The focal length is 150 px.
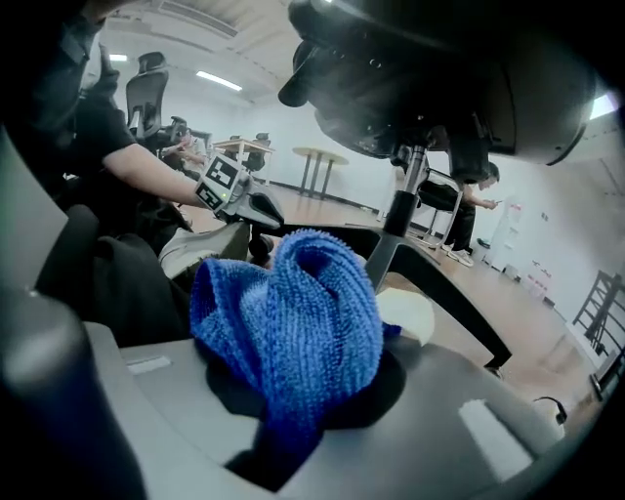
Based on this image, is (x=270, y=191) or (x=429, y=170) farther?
(x=429, y=170)

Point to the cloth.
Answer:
(293, 308)

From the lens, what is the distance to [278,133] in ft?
9.55

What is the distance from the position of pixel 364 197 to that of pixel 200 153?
9.286 feet

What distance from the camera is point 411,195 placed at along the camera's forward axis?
0.24 m

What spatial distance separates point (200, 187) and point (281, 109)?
401.8 centimetres

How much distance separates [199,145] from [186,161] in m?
0.33

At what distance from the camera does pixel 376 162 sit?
2.37m

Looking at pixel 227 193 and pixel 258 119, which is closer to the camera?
pixel 227 193

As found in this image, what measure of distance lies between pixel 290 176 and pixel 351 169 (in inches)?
50.48

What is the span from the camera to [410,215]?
252 mm

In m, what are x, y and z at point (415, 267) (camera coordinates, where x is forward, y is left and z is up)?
(0.233, -0.194, -0.041)

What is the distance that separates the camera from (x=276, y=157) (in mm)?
3048

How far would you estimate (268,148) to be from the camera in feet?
8.92

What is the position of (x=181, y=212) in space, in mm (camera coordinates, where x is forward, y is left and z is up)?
(348, 373, 94)

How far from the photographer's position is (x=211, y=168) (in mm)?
222

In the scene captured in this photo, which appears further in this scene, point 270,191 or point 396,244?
point 270,191

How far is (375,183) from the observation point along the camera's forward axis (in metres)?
2.47
